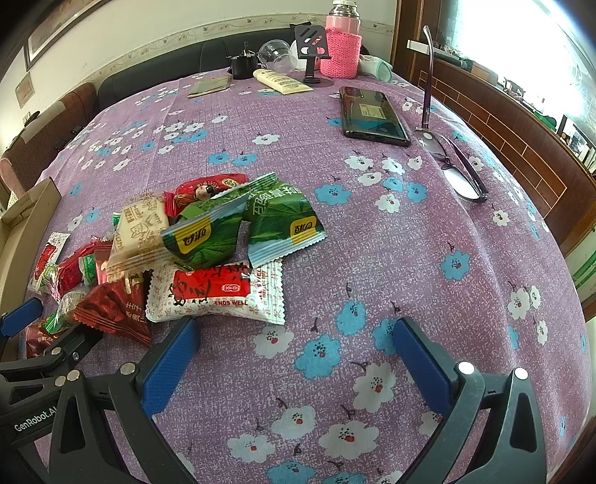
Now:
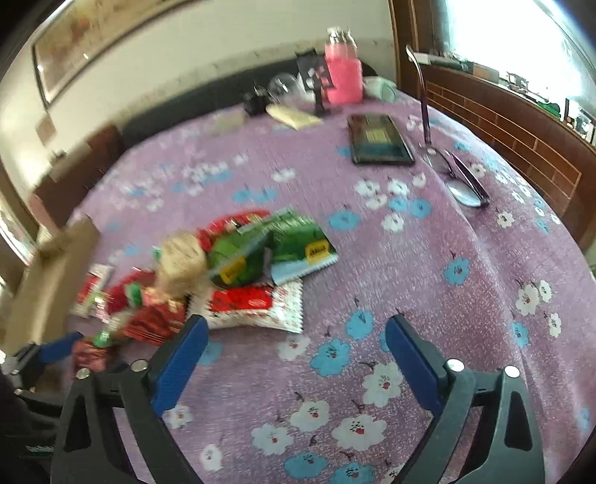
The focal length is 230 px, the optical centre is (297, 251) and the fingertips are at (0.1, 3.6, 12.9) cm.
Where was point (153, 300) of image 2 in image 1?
[108, 277]
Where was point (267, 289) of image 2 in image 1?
[243, 270]
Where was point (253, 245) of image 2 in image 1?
[226, 216]
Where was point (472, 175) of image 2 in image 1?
[471, 166]
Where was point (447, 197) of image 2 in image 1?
[445, 185]
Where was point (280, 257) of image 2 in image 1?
[260, 235]
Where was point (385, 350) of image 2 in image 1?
[378, 348]
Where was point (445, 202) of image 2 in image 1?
[443, 189]
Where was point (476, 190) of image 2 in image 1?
[476, 182]
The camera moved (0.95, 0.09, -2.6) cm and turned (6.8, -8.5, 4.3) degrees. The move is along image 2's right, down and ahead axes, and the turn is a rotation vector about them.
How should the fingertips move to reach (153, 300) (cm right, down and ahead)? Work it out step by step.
In image 1: (108, 277)
Lens distortion: large, but it has little effect on this depth
With the camera's turn undone = (108, 277) rotated by (-6.8, 8.5, -4.3) degrees = (159, 313)
Disparity in y = 313 − 300 = 13 px
Pixels from centre = 313 − 251 = 62 px
Depth = (focal length × move down − pixels from centre × move ahead) / disparity = (230 × 0.09 − 62 × (-2.6)) / 13 = (20.7 − (-161.2)) / 13 = 181.9 / 13 = 14.0 cm
Right of the camera ≈ -10.4 cm
Down from the camera ≈ 3.5 cm
Offset = (right, down, depth) − fingertips = (-10.4, 3.5, 14.0) − (0.1, 3.6, 12.9) = (-10.5, -0.1, 1.1) cm
If I closed now, would that point be between the fingertips? no
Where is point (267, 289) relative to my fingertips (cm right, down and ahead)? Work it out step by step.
In image 1: (243, 270)
Lens distortion: small
With the camera's turn undone = (243, 270) rotated by (-6.8, 8.5, -4.3) degrees = (280, 300)
Disparity in x = 280 − 267 = 13 px
Pixels from centre = 280 − 297 = -17 px
Depth = (focal length × move right − pixels from centre × move ahead) / disparity = (230 × 0.95 − (-17) × (-2.6)) / 13 = (218.5 − 44.2) / 13 = 174.3 / 13 = 13.4 cm
Right of the camera = (x − centre x) × depth / focal length = (267 − 297) × 13.4 / 230 = -1.7 cm
Down from the camera = (y − centre y) × depth / focal length = (289 − 251) × 13.4 / 230 = 2.2 cm
Offset = (right, down, depth) − fingertips = (-1.7, 2.2, 13.4) − (0.1, 3.6, 12.9) = (-1.8, -1.4, 0.5) cm
If I closed now, would that point be between the fingertips? maybe
